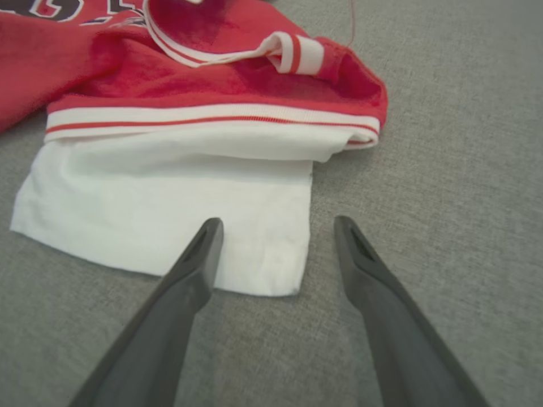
**Determine whether the spot at (319,347) or the spot at (237,78) is closer to the camera.**
spot at (319,347)

**Determine whether the spot at (250,233) or the spot at (465,81) is closer to the camera.**
spot at (250,233)

**Determine whether the spot at (61,79) or the spot at (422,294) is closer to the camera.**
spot at (422,294)

**How far is the spot at (71,310) from where the picture was taken in cm? Leave out the unit.**
9.7

